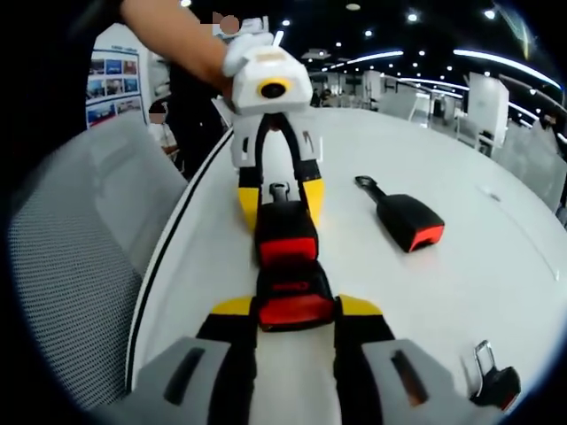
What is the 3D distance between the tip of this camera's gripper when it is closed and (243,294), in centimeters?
4.2

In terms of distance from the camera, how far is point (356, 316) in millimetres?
80

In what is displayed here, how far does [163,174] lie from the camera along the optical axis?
26.5 centimetres

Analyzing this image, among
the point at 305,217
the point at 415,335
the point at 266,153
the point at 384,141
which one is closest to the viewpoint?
the point at 415,335

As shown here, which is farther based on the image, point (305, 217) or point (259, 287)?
point (305, 217)

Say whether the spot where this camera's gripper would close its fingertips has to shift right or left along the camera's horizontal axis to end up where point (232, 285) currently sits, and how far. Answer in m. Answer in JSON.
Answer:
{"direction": "left", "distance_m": 0.052}

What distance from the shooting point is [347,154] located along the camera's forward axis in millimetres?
374

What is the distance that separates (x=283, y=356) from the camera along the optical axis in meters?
0.095

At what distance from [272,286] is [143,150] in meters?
0.303

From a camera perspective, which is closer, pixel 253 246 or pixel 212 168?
pixel 253 246

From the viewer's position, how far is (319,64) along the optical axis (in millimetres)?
4627

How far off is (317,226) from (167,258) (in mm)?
167

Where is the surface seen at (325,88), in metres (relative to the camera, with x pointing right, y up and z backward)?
(1.184, 4.264, -5.108)

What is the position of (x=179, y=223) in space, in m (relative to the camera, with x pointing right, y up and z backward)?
(-0.146, -0.009, -0.217)

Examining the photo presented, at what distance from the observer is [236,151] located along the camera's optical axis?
0.177 metres

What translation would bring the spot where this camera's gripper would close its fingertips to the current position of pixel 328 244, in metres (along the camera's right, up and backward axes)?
(0.032, 0.035, -0.048)

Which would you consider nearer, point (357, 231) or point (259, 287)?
point (259, 287)

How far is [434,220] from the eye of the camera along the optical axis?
0.464ft

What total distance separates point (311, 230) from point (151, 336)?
0.165 m

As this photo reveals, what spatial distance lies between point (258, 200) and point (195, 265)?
89 mm

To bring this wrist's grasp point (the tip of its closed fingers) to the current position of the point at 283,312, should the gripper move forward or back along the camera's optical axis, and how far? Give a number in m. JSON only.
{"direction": "back", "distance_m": 0.025}

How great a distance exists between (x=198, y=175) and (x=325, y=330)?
0.351m

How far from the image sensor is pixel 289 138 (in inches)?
7.27

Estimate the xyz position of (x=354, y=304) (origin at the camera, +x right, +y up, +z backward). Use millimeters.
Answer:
(37, -50, -94)

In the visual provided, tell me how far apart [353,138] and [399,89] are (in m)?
6.286

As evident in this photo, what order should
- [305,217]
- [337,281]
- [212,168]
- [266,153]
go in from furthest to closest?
[266,153] → [212,168] → [305,217] → [337,281]

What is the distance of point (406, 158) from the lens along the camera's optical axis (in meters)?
0.362
